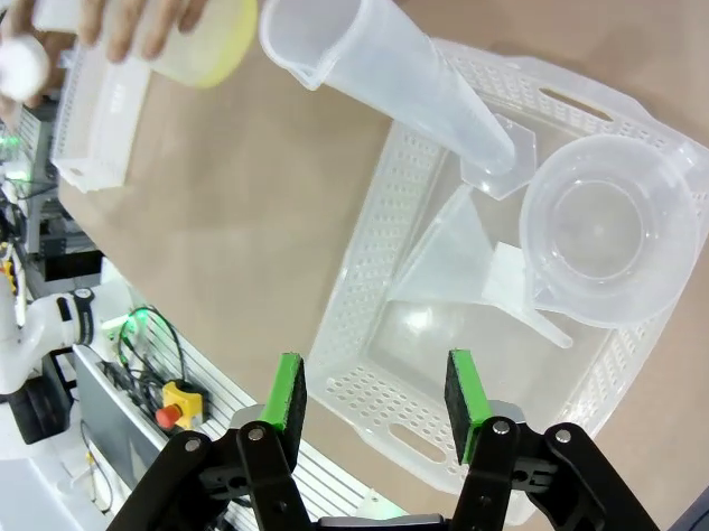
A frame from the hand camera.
Prompt: camera to the cylinder located at (390, 76) distance pls
Use cm. A rough figure will do. Spell it out.
Response: eleven centimetres

Prompt: how far away is the funnel located at (469, 260) from the camera in this shot
Use cm. A rough figure will do. Spell it out.
Response: thirty-two centimetres

Prompt: Need depth of pixel (599, 91) from the camera. Use cm. A rough figure will do. Spell it out.
Response: twenty centimetres

Prompt: Say the depth of pixel (465, 323). Use cm. A rough figure will do. Spell it out.
Response: thirty-three centimetres

Prompt: Camera-to-pixel (577, 136) range, in cm? A rough figure will do. Spell it out.
Response: twenty-seven centimetres

Prompt: Please estimate how far pixel (465, 323) lies from pixel (91, 62). Use cm. A rough figure will do. Spell it out.
Response: seventy-seven centimetres

Prompt: Estimate depth: pixel (246, 462). Use cm. A rough figure will do. Spell it out.
Response: nine centimetres

Prompt: Does the camera see pixel (589, 129) from a shorter distance than pixel (91, 62)?
Response: yes

